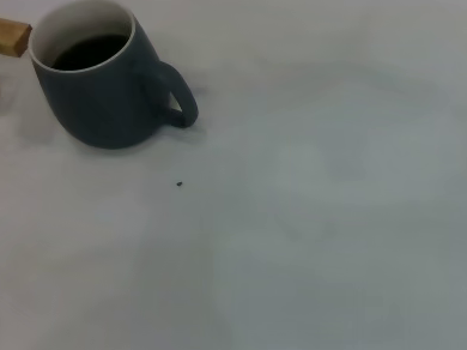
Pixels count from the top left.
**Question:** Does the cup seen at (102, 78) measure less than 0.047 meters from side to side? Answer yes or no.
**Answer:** no

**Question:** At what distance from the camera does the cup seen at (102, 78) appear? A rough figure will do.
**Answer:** 55 centimeters

